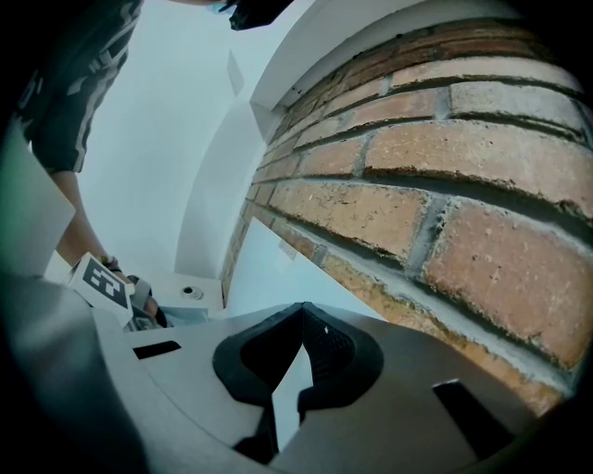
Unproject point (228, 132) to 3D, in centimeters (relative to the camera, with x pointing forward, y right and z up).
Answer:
(41.4, -26.3, 38.0)

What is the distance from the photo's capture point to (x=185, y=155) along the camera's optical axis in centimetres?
38.1

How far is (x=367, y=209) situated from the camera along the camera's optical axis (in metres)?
0.09

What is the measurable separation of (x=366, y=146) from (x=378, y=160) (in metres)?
0.03

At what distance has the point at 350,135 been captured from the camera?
0.13 meters

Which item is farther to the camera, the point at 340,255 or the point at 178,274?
the point at 178,274

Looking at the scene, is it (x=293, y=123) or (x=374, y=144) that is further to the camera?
(x=293, y=123)

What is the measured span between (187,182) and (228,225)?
22.2 centimetres

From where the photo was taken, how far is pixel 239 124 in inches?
16.50

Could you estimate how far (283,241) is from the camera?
0.561 ft

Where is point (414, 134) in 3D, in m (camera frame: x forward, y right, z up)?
(0.072, 0.084, 0.074)

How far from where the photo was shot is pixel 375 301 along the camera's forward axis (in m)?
0.07

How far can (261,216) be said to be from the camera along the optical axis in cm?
27.0

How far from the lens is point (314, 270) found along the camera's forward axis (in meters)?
0.12

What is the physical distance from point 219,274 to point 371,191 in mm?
630

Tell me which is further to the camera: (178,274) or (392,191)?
(178,274)

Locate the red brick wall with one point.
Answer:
(444,185)

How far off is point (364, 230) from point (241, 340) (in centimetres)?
9.9
